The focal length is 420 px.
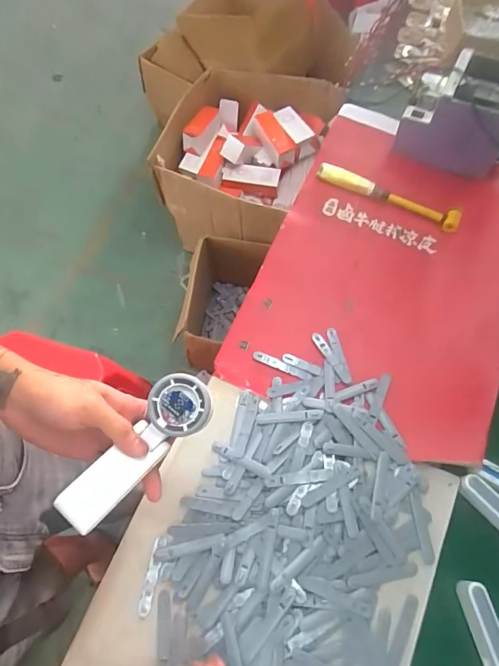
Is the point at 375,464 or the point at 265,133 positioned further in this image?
the point at 265,133

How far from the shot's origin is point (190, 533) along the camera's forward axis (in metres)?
0.553

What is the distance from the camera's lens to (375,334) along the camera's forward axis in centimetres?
68.0

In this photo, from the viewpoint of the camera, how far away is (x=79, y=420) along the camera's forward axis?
14.33 inches

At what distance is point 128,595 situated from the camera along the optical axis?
20.94 inches

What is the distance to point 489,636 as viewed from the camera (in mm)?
500

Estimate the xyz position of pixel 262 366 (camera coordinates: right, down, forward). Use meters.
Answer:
(0.021, 0.052, 0.661)

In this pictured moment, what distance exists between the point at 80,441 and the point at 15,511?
0.604 feet

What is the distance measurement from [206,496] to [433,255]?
0.547 m

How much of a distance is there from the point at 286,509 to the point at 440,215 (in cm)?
56.5

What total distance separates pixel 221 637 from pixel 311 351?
1.329 feet

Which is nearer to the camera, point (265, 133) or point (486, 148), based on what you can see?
point (486, 148)

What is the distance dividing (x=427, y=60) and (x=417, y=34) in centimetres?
10.6

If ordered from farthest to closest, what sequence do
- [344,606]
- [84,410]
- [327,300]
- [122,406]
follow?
[327,300]
[344,606]
[122,406]
[84,410]

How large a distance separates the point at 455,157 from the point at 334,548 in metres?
0.696

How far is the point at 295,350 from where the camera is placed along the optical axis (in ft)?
2.209

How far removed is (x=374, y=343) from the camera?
679 mm

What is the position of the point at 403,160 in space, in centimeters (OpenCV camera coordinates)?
(29.8, -33.4, 82.8)

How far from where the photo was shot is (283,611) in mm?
509

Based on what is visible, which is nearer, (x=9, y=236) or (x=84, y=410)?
(x=84, y=410)

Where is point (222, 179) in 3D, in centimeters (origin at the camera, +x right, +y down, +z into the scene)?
(-8.5, -49.2, 136.3)

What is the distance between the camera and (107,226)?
1.818m

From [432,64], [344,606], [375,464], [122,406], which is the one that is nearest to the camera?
[122,406]
